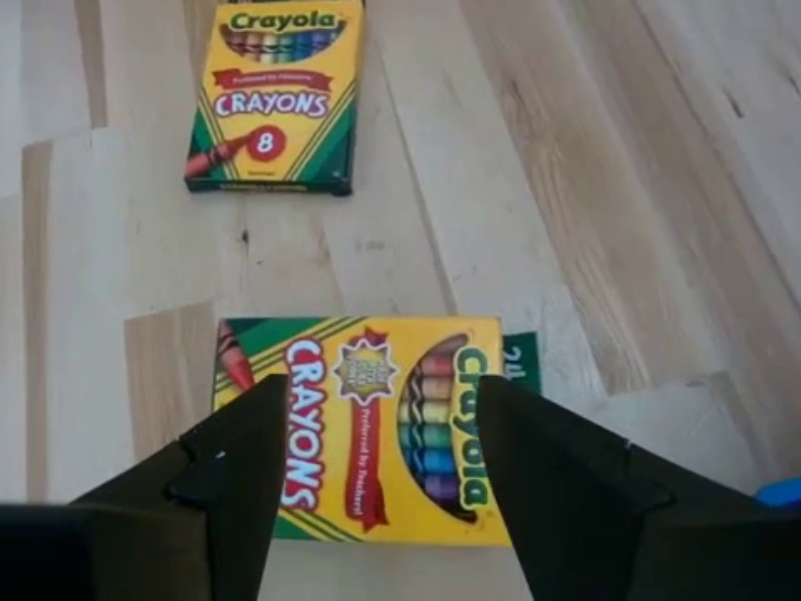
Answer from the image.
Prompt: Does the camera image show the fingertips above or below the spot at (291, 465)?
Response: above

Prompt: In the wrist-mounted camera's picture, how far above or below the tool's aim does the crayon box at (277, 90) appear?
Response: up 2.3 in

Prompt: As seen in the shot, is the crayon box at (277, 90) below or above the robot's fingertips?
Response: above

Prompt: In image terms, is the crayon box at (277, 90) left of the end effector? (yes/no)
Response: yes

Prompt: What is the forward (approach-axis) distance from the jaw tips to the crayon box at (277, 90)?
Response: 6.4 in

